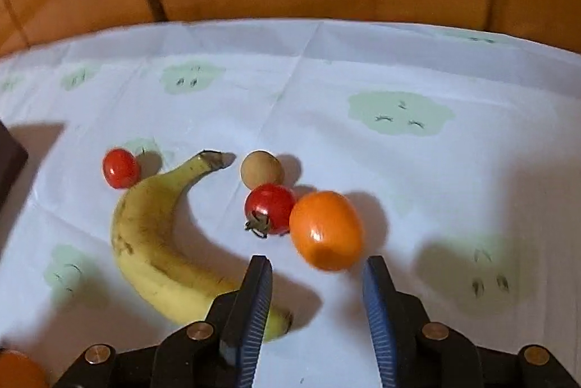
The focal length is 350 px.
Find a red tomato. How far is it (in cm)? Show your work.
Location: (269, 203)
Endpoints: (262, 237), (274, 184)
Apparent size = √((274 - 262)² + (237 - 184)²) = 54 px
True size ≈ 2.8 cm
Distance from the camera = focal length × true size / apparent size = 350 × 2.8 / 54 = 18.1 cm
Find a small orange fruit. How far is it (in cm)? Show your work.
Location: (325, 223)
Endpoints: (311, 193), (342, 269)
Apparent size = √((342 - 311)² + (269 - 193)²) = 82 px
True size ≈ 3.8 cm
Distance from the camera = focal length × true size / apparent size = 350 × 3.8 / 82 = 16.2 cm
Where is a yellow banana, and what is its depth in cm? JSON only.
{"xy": [178, 289], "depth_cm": 13.9}
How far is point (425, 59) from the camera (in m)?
0.262
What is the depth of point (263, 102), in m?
0.248
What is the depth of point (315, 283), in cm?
16.4
